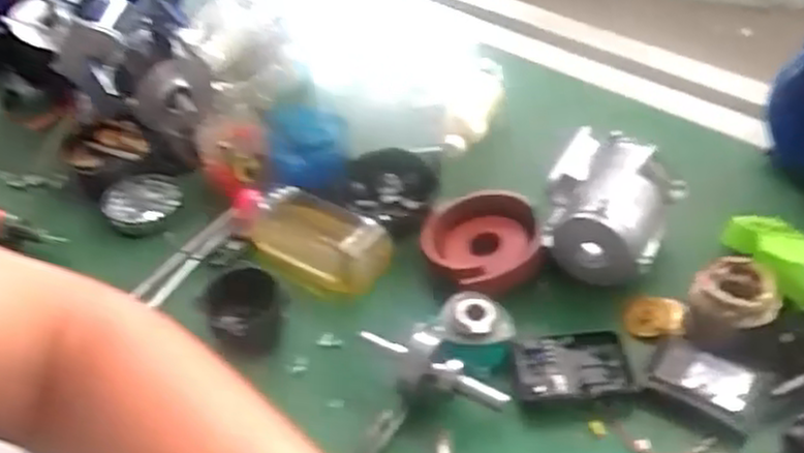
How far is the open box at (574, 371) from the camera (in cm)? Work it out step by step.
Endpoints: (513, 373), (628, 362)
Physical size ≈ 13.1 cm
Size in the image = √((628 - 513)² + (373 - 362)²) = 116 px
Focal length ≈ 800 px
Depth = focal length × physical size / size in the image = 800 × 13.1 / 116 = 90.3 cm
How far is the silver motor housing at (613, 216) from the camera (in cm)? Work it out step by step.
Endpoints: (641, 142), (574, 278)
Physical size ≈ 19.3 cm
Size in the image = √((641 - 574)² + (278 - 142)²) = 152 px
Depth = focal length × physical size / size in the image = 800 × 19.3 / 152 = 101.6 cm
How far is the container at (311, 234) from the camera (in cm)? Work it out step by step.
Endpoints: (253, 217), (384, 271)
Physical size ≈ 19.0 cm
Size in the image = √((384 - 253)² + (271 - 217)²) = 142 px
Depth = focal length × physical size / size in the image = 800 × 19.0 / 142 = 107.0 cm
